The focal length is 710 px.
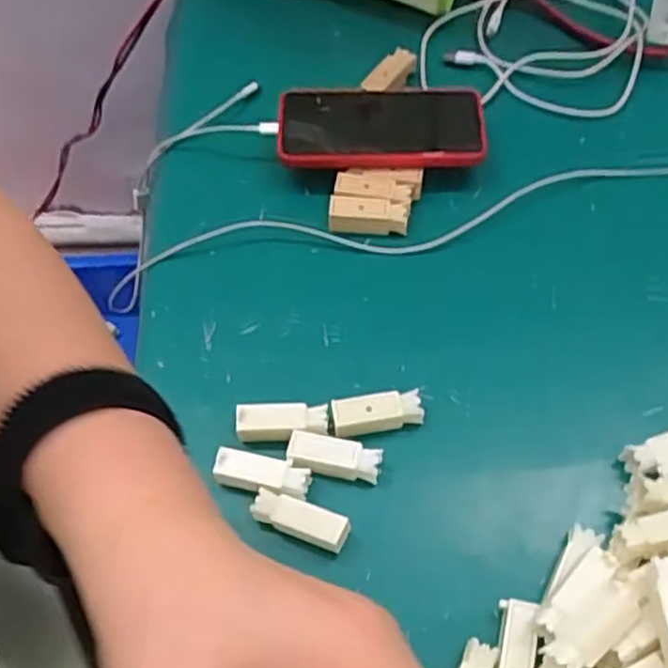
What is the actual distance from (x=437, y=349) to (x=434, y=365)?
15 millimetres

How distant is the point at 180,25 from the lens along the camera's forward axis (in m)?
0.83

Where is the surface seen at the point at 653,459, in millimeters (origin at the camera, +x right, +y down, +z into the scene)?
(211, 84, 452)

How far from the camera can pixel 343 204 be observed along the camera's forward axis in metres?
0.59

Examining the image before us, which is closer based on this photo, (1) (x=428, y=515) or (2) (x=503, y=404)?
(1) (x=428, y=515)

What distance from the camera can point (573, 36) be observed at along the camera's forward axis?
28.21 inches

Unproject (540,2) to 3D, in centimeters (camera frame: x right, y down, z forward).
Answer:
(20.0, -30.7, 74.3)

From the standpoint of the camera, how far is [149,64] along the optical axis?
3.388 ft

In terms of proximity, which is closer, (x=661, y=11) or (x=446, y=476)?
(x=446, y=476)

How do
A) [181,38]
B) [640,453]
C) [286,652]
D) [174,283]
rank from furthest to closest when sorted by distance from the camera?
[181,38]
[174,283]
[640,453]
[286,652]

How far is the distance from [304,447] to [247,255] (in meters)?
0.18

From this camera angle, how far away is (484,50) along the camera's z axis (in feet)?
2.29

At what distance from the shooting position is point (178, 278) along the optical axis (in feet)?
1.91

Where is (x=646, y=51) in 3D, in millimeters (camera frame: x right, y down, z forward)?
(282, -245, 682)

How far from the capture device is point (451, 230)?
586 millimetres

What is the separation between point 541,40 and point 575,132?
120mm

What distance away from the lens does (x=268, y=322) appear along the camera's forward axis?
1.810ft

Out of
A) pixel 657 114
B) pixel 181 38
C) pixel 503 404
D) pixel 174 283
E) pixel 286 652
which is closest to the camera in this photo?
pixel 286 652

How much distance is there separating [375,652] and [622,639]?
274 mm

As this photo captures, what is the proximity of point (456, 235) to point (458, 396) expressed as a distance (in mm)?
140

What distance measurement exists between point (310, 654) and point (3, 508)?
5.35 inches

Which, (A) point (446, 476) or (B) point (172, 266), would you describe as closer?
(A) point (446, 476)

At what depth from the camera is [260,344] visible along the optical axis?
0.54 metres
